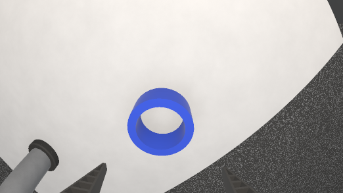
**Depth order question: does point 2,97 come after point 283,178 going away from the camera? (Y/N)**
N.

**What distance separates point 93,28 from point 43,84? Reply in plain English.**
The straight-line distance between point 93,28 and point 43,84 is 158 millimetres.

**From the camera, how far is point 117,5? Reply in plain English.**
The distance between the lens and point 117,5 is 240 millimetres.

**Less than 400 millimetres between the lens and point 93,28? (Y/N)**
Y.

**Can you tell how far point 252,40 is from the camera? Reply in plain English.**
The distance between the lens and point 252,40 is 260 millimetres.

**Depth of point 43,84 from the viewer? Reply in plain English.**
In camera coordinates, point 43,84 has a depth of 286 millimetres.

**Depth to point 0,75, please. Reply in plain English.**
The z-distance from the camera to point 0,75 is 275 millimetres.

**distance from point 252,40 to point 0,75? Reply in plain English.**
The segment joining point 252,40 and point 0,75 has a length of 545 millimetres.

